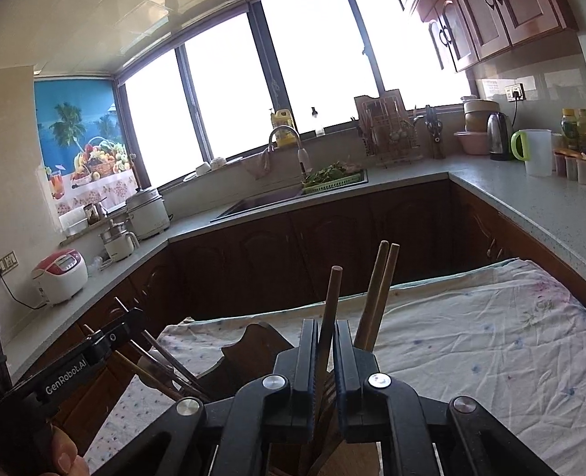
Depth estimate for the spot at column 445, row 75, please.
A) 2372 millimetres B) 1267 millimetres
B)

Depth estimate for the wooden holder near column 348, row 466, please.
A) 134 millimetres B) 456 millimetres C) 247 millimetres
A)

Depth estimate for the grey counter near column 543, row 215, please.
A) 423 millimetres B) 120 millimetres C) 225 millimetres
A)

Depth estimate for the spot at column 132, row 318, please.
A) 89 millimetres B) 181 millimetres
B)

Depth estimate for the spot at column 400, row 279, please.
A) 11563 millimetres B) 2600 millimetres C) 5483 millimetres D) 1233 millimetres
D)

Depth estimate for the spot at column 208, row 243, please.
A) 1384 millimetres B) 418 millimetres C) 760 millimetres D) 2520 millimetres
A)

